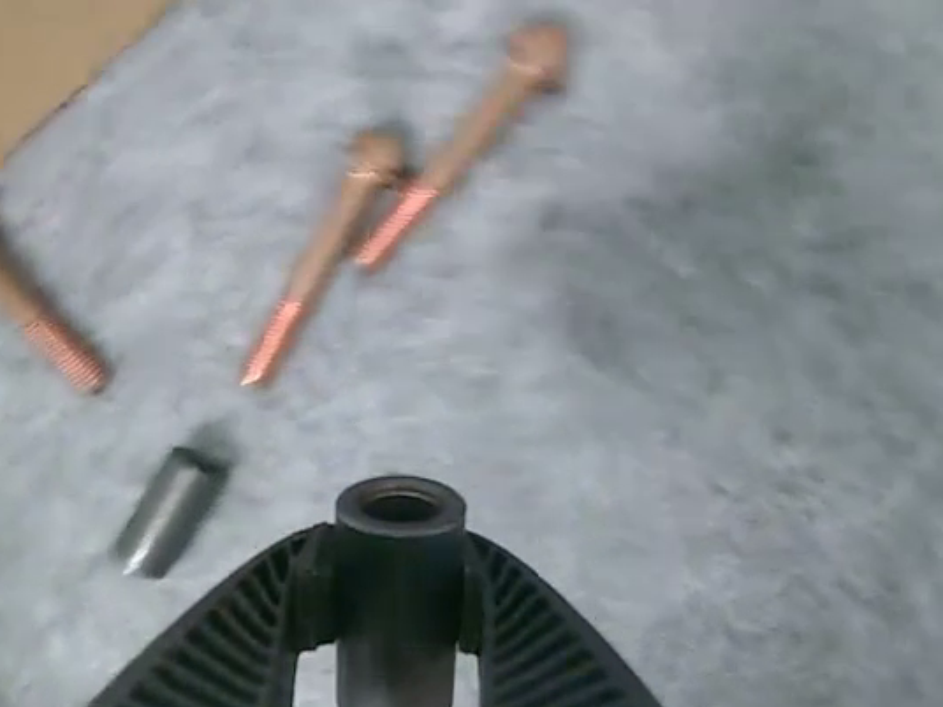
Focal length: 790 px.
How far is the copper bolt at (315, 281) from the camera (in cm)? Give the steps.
Real size ≈ 7.5 cm
Endpoints: (266, 382), (387, 134)
Size in the image = √((387 − 266)² + (382 − 134)²) = 276 px
Depth = focal length × real size / size in the image = 790 × 7.5 / 276 = 21.5 cm
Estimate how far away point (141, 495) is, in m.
0.24
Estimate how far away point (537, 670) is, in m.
0.10
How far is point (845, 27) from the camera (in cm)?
19.7
